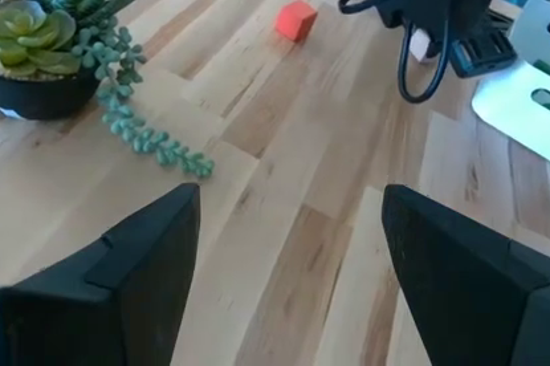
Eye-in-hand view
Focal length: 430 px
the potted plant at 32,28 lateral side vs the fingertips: Left
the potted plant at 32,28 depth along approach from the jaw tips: 7.1 inches
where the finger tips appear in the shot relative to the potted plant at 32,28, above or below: Below
